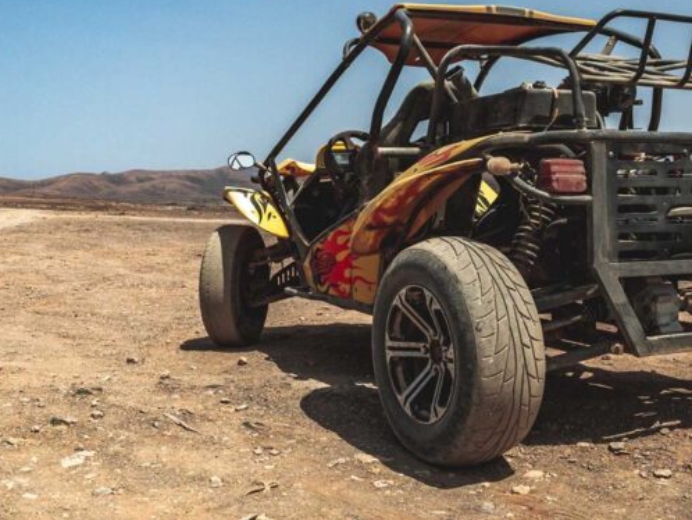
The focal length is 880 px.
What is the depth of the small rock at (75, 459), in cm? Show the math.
Opposite edges: (60, 465), (94, 453)
Physical size ≈ 15.0 cm
Size in pixels = √((94 - 60)² + (465 - 453)²) = 36 px
Distance = focal length · physical size / size in pixels = 880 · 15.0 / 36 = 366.7 cm
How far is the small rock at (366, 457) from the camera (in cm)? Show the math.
Opposite edges: (354, 454), (377, 462)
Physical size ≈ 10.3 cm
Size in pixels = √((377 - 354)² + (462 - 454)²) = 24 px
Distance = focal length · physical size / size in pixels = 880 · 10.3 / 24 = 377.7 cm
